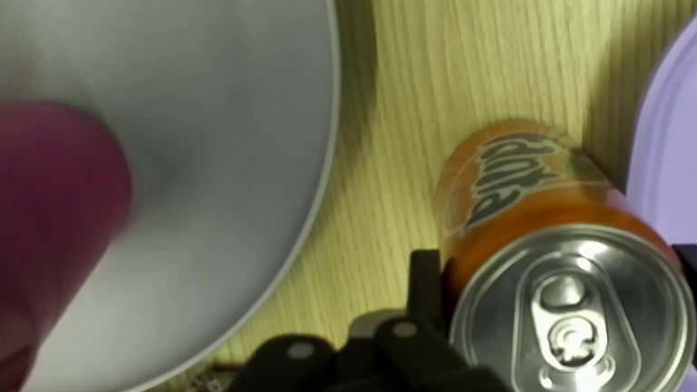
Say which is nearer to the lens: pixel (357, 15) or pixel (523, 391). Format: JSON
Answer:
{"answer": "pixel (523, 391)"}
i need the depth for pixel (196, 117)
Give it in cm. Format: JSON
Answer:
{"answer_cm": 23.5}
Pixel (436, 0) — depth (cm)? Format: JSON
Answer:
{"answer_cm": 21.9}
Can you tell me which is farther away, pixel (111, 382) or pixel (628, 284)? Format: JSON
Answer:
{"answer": "pixel (111, 382)"}
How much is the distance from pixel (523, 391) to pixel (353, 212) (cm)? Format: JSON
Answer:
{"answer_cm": 11.6}
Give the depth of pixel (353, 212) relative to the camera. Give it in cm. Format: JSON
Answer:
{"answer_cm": 24.3}
